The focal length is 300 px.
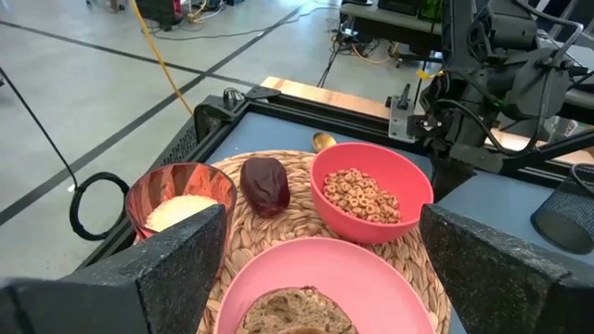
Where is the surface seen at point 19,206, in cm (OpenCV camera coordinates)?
(-129.2, 16.8, 136.7)

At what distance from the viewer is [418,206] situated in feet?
1.196

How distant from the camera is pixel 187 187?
0.300 m

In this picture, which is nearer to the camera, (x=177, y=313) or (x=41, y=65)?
(x=177, y=313)

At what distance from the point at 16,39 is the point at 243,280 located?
12.255ft

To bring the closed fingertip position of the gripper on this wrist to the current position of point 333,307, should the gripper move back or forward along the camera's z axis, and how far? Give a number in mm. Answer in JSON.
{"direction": "forward", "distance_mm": 175}

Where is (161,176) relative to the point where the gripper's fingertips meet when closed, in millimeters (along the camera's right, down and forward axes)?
(-139, -13, 169)

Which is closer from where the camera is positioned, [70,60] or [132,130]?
[132,130]

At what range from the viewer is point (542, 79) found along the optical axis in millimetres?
329

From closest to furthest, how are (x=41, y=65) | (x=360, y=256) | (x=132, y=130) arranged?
(x=360, y=256)
(x=132, y=130)
(x=41, y=65)

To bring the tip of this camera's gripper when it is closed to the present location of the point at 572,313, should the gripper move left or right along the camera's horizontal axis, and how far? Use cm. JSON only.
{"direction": "right", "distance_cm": 4.0}

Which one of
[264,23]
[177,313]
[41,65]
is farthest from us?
[264,23]

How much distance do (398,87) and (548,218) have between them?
2.674m

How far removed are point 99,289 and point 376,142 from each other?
0.565m

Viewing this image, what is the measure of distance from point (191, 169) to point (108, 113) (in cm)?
212.5

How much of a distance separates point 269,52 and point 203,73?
86.6 cm

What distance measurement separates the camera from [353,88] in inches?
108.54

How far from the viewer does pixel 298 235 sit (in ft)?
1.242

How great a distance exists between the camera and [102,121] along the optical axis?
1.940 m

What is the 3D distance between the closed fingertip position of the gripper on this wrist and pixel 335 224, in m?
0.233

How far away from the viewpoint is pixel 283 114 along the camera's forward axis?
597mm

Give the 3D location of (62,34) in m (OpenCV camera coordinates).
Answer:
(-2.319, -1.324, 2.905)

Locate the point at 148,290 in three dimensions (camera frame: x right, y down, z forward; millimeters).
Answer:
(-31, 25, 61)

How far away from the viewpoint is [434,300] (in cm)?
33.4

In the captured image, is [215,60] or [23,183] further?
[215,60]

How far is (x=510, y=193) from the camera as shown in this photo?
1.674 feet

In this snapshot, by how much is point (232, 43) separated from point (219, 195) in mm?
3368
